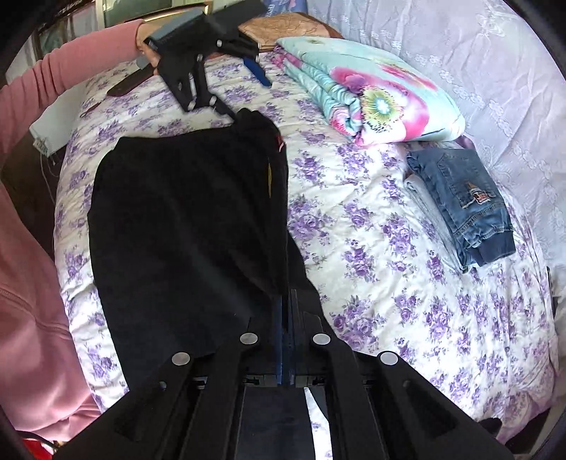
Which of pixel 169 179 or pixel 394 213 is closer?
pixel 169 179

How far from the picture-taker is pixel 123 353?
0.18 meters

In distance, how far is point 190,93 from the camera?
0.604 feet

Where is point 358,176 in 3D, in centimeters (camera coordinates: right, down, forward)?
(13.2, -11.6, 35.8)

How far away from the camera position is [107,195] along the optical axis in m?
0.24

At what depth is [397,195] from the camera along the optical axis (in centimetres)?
35.6

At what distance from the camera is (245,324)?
0.749 feet

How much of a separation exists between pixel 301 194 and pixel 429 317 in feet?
0.93

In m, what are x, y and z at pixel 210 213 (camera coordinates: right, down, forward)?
(-0.094, -0.035, 0.266)

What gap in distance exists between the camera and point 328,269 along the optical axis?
28.3 centimetres

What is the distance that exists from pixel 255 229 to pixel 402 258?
232 mm

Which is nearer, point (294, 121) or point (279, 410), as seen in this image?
point (279, 410)

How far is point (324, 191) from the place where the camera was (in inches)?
12.91

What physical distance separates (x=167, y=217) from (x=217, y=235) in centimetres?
7.4

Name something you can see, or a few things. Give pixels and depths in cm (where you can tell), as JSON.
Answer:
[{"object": "purple-flowered bedsheet", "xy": [389, 283], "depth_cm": 29.1}, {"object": "pink sleeve", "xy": [53, 71]}, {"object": "folded floral blanket", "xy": [371, 96], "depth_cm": 29.9}]

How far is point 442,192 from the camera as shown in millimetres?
301

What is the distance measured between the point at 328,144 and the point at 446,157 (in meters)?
0.25

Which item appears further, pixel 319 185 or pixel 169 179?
pixel 319 185
